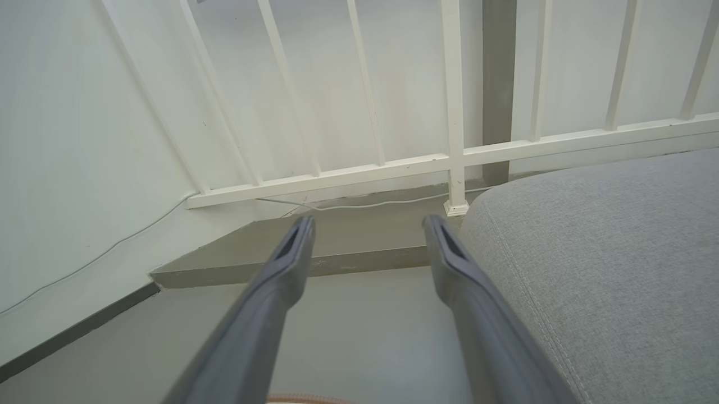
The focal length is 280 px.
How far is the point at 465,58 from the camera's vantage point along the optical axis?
809mm

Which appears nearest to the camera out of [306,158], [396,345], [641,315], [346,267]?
[641,315]

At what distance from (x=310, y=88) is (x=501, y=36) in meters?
0.567

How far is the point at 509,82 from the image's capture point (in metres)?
0.767

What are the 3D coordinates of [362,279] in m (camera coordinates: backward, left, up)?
(-0.745, -0.008, -0.212)

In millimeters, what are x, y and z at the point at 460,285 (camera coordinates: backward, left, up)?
(-77, -29, -24)

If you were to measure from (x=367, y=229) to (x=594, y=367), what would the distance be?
2.129ft

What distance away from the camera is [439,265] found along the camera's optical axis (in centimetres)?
8.6

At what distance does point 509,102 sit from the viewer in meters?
0.792

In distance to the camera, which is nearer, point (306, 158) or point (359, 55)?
point (359, 55)

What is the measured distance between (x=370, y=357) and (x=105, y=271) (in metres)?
0.810

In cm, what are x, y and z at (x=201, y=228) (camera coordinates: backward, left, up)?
(-91.8, 53.2, -9.2)

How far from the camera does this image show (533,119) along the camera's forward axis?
2.150 feet

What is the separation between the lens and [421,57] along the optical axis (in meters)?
0.804

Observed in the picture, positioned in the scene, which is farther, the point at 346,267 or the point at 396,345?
the point at 346,267

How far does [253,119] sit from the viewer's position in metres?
0.943

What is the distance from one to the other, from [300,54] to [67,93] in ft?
1.973

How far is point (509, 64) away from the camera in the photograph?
74.4 cm

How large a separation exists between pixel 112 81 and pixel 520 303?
0.978m

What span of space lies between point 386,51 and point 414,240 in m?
0.562

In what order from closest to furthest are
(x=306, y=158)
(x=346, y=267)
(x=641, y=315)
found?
(x=641, y=315) < (x=346, y=267) < (x=306, y=158)

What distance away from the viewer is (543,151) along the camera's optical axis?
66.8 cm

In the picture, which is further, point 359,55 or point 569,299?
point 359,55
